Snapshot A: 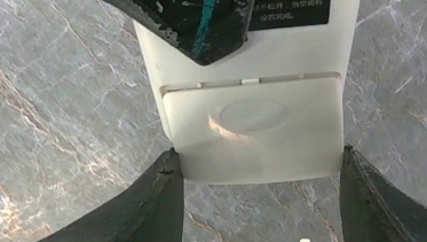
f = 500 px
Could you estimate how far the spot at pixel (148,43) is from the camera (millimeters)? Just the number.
119
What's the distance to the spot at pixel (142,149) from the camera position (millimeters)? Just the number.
251
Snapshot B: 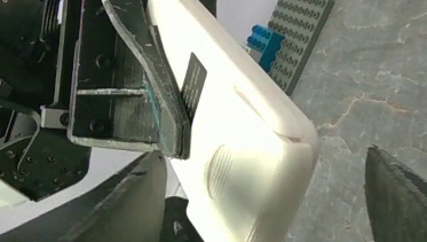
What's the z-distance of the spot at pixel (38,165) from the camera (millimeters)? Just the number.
350
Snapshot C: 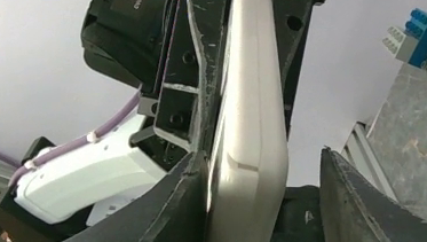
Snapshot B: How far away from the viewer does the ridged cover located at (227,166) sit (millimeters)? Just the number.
150
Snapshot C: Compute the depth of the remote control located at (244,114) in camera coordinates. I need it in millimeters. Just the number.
129
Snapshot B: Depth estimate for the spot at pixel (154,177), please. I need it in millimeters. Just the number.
135
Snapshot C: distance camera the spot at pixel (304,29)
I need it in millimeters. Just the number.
225
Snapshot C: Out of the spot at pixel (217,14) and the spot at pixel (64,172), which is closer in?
spot at pixel (217,14)
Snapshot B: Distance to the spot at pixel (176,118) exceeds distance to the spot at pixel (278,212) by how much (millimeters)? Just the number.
43
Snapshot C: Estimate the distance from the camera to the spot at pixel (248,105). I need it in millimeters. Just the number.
133
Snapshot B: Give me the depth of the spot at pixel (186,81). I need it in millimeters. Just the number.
184
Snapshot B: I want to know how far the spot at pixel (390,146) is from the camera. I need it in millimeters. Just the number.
429
